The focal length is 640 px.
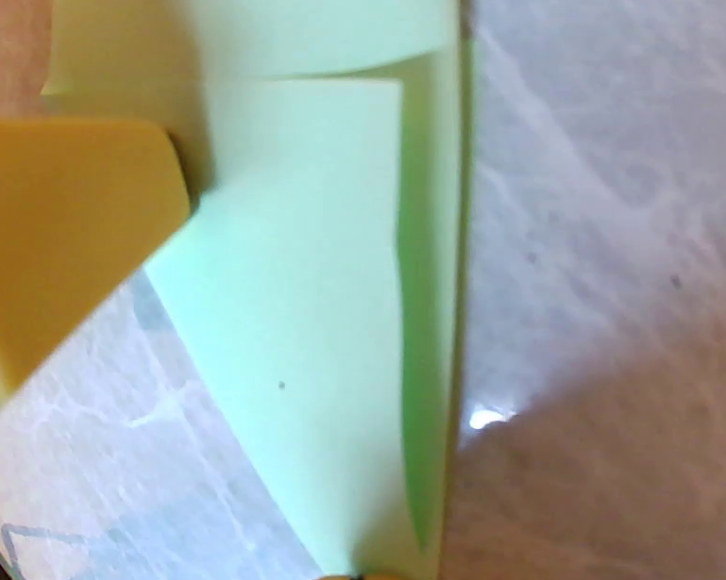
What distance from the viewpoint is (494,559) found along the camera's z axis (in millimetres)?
72

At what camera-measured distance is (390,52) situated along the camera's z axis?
2.46 inches

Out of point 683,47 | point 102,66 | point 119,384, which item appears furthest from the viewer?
point 119,384

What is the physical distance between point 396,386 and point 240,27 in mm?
49

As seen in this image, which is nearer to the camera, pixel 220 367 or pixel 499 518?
pixel 499 518

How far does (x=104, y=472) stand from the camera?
0.505 ft

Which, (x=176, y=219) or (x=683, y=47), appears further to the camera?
(x=176, y=219)

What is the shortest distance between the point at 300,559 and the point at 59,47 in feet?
0.354

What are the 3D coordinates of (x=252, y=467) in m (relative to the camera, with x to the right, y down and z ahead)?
(-0.018, 0.030, 0.104)

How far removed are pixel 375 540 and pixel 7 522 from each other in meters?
0.293

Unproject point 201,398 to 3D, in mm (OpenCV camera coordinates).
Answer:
(-28, 19, 108)

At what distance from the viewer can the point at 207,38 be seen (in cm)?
8.0

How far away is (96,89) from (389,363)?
0.073 metres

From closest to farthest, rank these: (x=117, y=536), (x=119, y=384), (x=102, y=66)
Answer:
(x=102, y=66), (x=119, y=384), (x=117, y=536)

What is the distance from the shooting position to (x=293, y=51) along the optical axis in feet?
0.232

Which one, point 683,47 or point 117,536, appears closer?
point 683,47

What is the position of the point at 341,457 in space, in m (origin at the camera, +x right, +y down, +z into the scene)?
(-0.003, 0.023, 0.086)

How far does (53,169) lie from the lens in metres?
0.069

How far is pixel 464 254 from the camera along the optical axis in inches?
2.51

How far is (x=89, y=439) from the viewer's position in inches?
6.08

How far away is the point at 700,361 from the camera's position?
0.050 m

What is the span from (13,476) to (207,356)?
19.5cm
